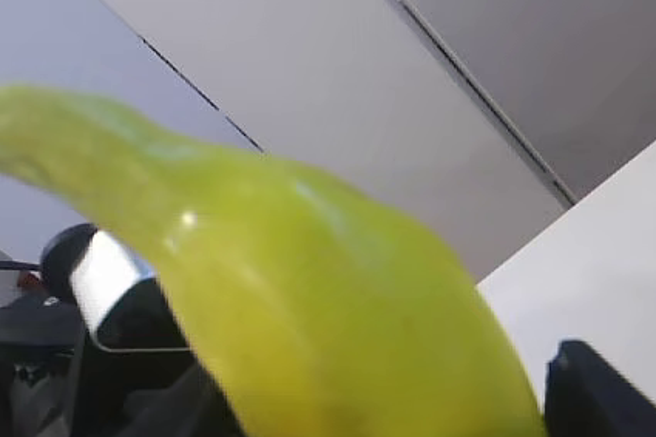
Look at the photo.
### How much space is there between your fingertips and the banana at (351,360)?
(A) 3.0 centimetres (B) 20.5 centimetres (C) 10.9 centimetres (D) 5.8 centimetres
A

